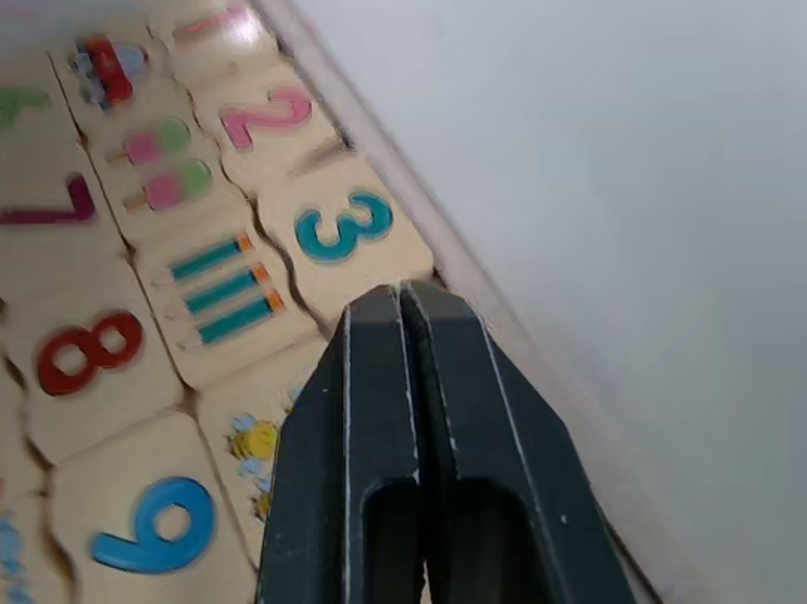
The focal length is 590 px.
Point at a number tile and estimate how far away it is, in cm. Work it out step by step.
Pixel: (349, 240)
Opposite edges: (292, 261), (398, 207)
Span in the image = sqrt((398 - 292)**2 + (261 - 207)**2) = 119 px
Physical span ~ 2.6 cm
Distance from the camera = focal length * physical span / span in the image = 590 * 2.6 / 119 = 12.9 cm
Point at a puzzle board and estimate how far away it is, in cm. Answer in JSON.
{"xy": [127, 224], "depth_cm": 12.7}
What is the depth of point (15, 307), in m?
0.12
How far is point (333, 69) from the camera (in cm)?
15.0
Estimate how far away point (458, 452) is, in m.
0.06
